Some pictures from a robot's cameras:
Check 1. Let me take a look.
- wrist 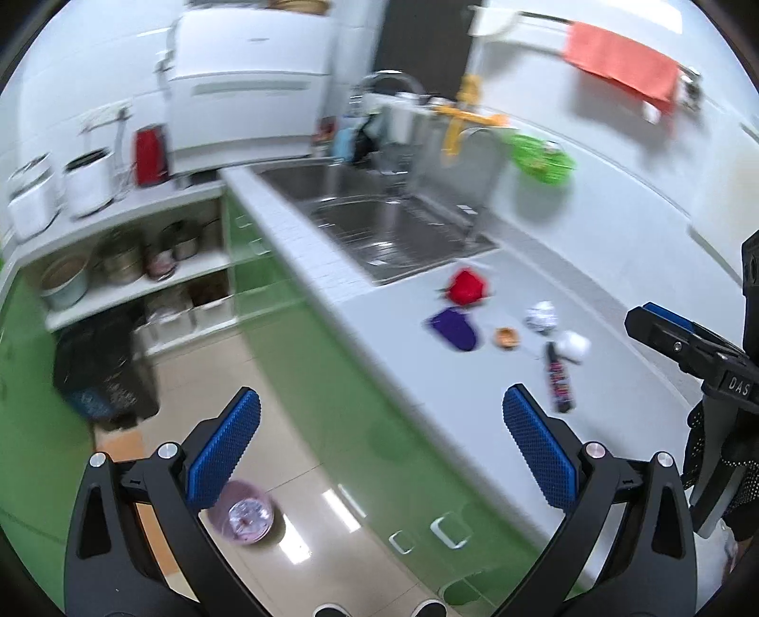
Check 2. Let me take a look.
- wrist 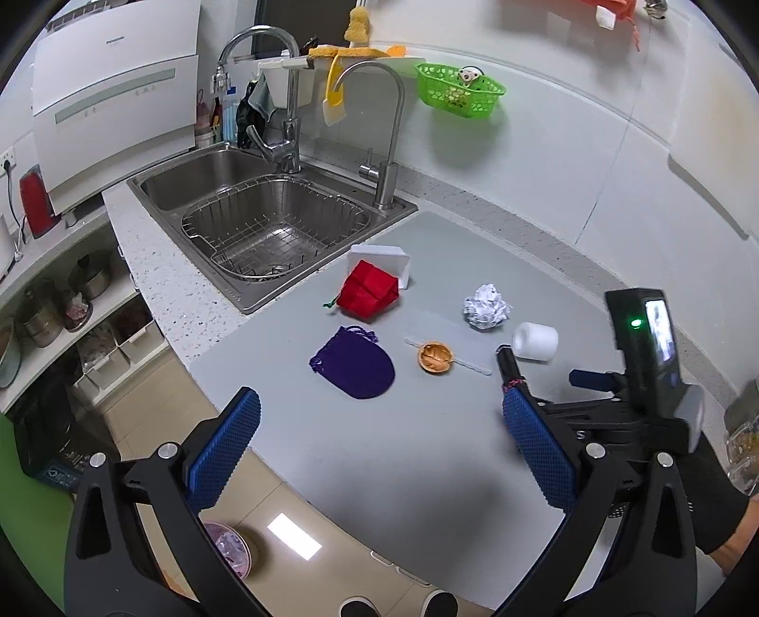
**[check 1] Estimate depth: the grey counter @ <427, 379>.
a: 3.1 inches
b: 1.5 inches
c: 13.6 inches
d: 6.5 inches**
c: 13.6 inches

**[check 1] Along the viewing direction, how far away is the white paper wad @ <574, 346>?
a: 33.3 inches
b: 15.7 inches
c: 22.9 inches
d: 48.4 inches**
b: 15.7 inches

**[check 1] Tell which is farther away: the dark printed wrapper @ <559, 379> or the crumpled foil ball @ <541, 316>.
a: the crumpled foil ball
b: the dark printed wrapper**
a: the crumpled foil ball

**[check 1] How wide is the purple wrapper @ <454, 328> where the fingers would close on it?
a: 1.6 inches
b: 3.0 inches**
b: 3.0 inches

